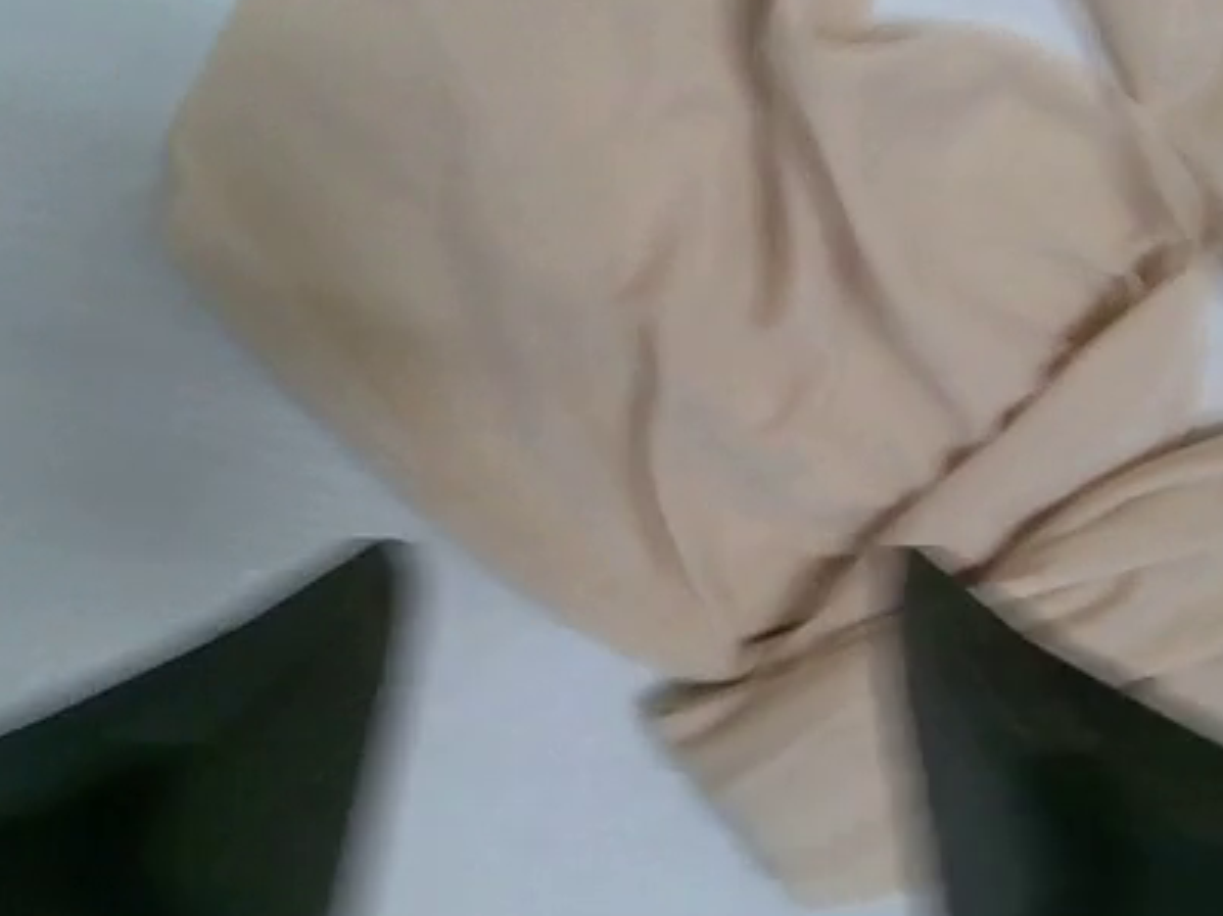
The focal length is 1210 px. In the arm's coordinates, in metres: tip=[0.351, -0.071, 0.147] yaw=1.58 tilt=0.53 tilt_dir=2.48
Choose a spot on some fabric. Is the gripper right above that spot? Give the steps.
Fabric: pixel (718, 286)
Spot straight below the gripper: (457, 246)
Offset right in the image ~ 0.060 m
Offset up in the image ~ -0.016 m
Image right, in the arm's axes = (cos(yaw), sin(yaw)) = (cos(1.58), sin(1.58)) = (-0.009, 1.000)
Image up, in the arm's axes = (-sin(yaw), cos(yaw)) = (-1.000, -0.009)
Move = offset right * image right + offset up * image up = 0.060 * (-0.009, 1.000) + (-0.016) * (-1.000, -0.009) = (0.015, 0.060) m
New position = tip + move = (0.351, -0.071) + (0.015, 0.060) = (0.366, -0.011) m
Length of the move = sqrt(0.015**2 + 0.060**2) = 0.062 m
Lined up (within 0.02 m)? 0.062 >= 0.02, so no
